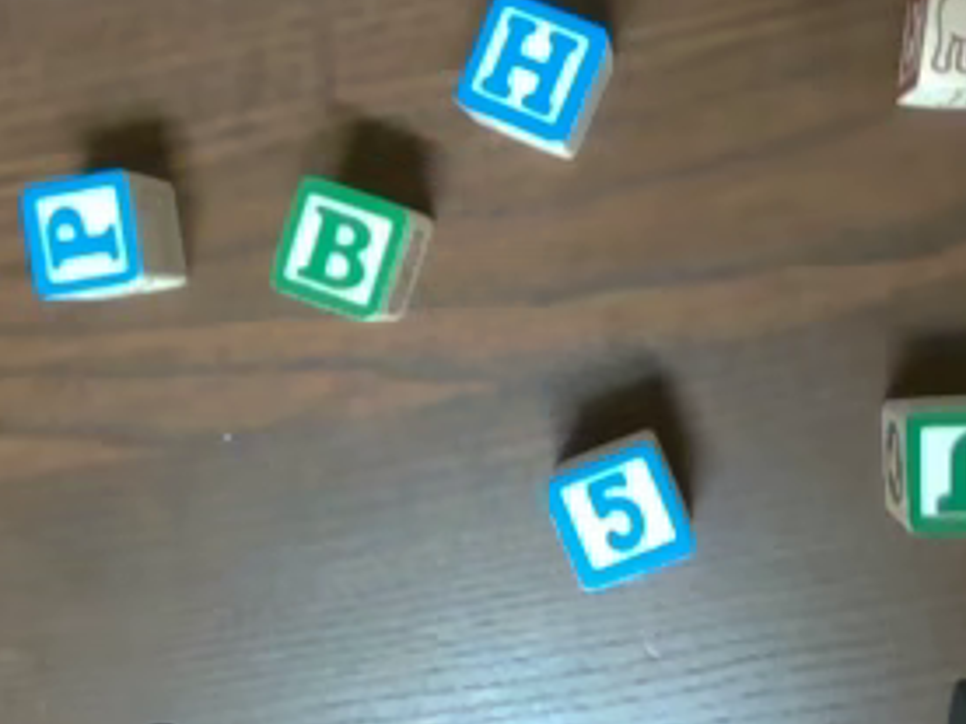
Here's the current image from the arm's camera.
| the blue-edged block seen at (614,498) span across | 1.2 inches |
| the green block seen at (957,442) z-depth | 10.8 inches |
